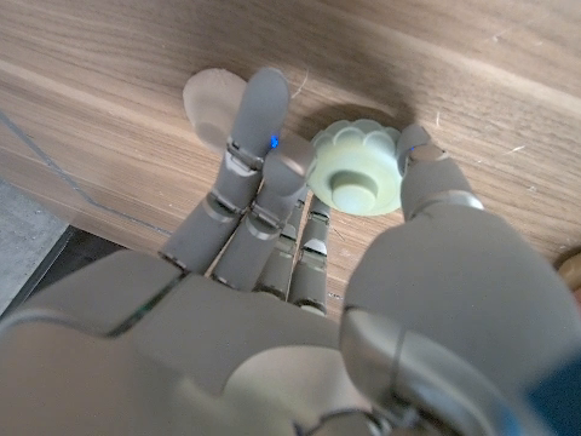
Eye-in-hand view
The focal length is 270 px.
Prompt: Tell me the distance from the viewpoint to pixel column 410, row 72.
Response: 11.8 cm

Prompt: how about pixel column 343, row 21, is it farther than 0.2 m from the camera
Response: no

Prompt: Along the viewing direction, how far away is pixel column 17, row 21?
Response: 17.3 cm

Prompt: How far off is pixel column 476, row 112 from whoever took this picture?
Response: 12.2 cm

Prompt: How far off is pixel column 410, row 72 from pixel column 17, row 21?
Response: 23.5 cm

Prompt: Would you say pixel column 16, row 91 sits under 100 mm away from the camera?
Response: no

